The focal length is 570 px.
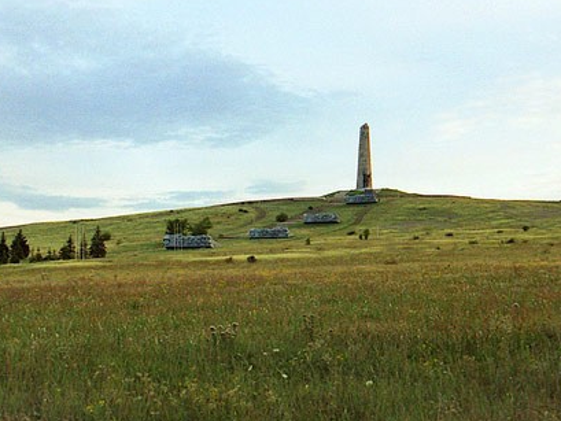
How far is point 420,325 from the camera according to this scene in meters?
11.6

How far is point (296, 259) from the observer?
190 ft

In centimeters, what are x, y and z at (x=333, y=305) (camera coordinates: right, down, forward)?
(156, 275, 1671)

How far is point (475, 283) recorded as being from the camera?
22.3 meters

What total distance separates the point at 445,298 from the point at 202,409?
11682mm

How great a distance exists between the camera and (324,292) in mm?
20684

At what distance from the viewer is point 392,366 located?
28.4 feet

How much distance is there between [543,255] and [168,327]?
40688 millimetres

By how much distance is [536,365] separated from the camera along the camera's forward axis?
825 centimetres

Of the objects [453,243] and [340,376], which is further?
[453,243]

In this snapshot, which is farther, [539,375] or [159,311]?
[159,311]

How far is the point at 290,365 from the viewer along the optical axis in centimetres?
903

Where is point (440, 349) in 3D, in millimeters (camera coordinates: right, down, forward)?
(2742, 2366, 9813)

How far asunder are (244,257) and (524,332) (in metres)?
61.9

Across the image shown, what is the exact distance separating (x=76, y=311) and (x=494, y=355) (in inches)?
488

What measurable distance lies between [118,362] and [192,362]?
48.1 inches

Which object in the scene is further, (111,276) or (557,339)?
(111,276)

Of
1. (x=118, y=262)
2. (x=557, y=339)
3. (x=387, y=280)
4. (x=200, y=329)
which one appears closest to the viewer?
(x=557, y=339)

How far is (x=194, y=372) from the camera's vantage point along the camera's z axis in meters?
8.81

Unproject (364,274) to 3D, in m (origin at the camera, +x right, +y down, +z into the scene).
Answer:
(4.48, 3.45, 30.71)

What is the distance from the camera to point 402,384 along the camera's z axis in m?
7.78

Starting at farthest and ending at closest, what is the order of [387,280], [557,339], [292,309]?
1. [387,280]
2. [292,309]
3. [557,339]

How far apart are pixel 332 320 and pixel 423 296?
18.1 ft
